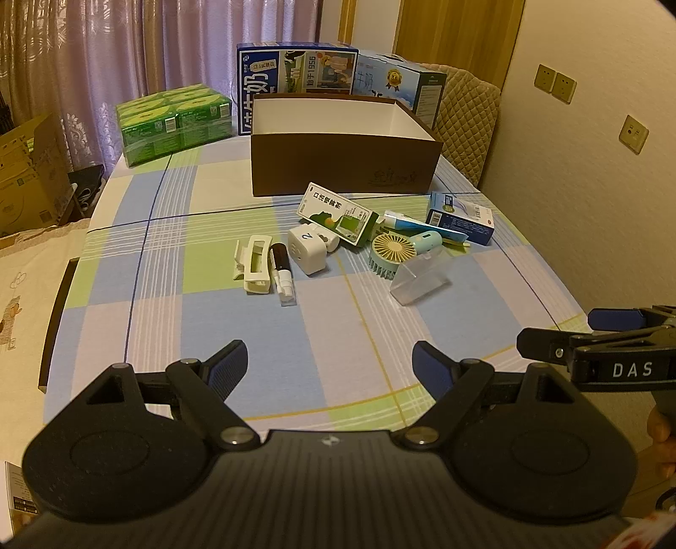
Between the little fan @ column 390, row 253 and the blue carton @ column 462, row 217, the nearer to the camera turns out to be the little fan.
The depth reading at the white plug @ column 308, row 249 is 39.1 cm.
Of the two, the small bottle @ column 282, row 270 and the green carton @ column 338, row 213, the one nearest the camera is the small bottle.
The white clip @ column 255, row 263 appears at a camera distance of 39.6 cm.
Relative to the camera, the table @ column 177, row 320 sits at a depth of 34.7 cm.
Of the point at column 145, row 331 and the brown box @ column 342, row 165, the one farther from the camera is the brown box @ column 342, row 165.
